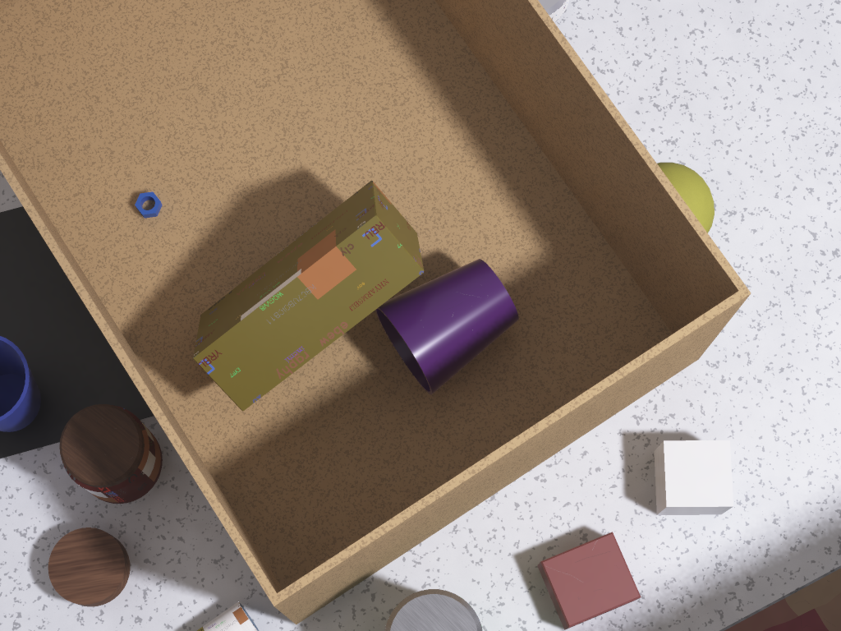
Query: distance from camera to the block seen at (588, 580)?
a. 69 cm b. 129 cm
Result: b
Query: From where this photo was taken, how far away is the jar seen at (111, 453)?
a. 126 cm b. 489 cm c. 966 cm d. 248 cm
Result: a
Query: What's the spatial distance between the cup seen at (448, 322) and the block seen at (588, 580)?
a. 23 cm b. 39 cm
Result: a
